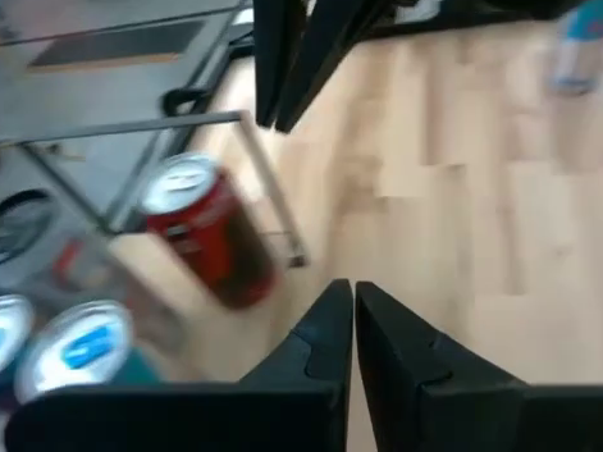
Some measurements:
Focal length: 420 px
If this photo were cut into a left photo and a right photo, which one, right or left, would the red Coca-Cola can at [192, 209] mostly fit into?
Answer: Left.
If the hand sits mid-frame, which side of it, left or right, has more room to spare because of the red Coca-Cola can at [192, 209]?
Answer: Right.
